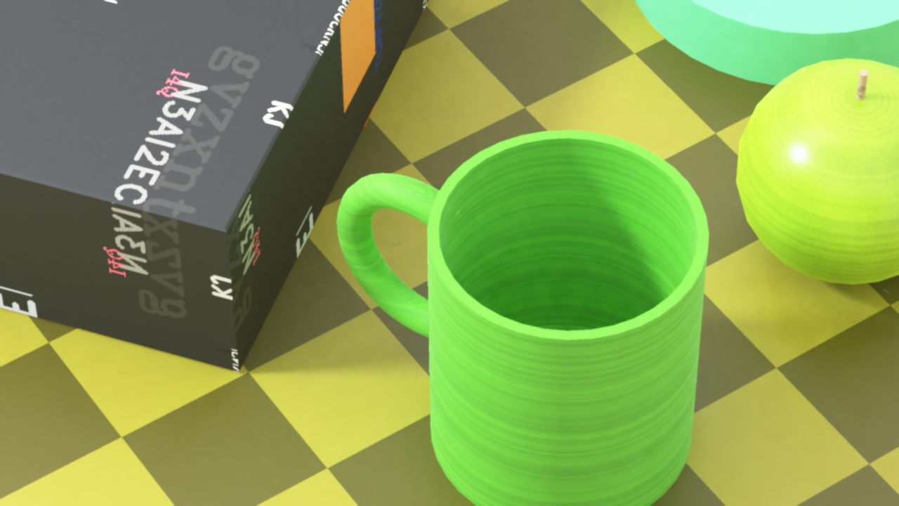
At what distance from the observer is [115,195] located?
0.878 metres

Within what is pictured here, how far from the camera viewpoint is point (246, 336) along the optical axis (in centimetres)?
91.4

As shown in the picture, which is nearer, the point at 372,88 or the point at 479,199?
the point at 479,199

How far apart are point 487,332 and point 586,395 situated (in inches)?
1.29

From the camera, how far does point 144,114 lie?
2.950ft

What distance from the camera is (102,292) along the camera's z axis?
0.910 meters

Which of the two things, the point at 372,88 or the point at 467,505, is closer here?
the point at 467,505

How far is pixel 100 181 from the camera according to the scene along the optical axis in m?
0.882

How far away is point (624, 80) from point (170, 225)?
186mm

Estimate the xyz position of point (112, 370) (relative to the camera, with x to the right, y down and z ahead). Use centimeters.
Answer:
(-9.9, 3.5, 91.7)

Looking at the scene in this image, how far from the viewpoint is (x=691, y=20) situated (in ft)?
3.252

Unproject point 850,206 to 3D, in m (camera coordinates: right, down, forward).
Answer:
(0.115, -0.013, 0.895)

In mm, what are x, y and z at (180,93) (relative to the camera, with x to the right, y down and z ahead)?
(-78, -46, 905)

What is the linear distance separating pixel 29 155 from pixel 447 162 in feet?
0.476

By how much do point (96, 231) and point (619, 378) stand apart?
16.2 centimetres

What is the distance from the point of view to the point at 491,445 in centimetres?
85.8

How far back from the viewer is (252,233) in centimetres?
89.4

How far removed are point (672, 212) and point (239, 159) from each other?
4.91 inches

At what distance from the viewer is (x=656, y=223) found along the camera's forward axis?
873 mm
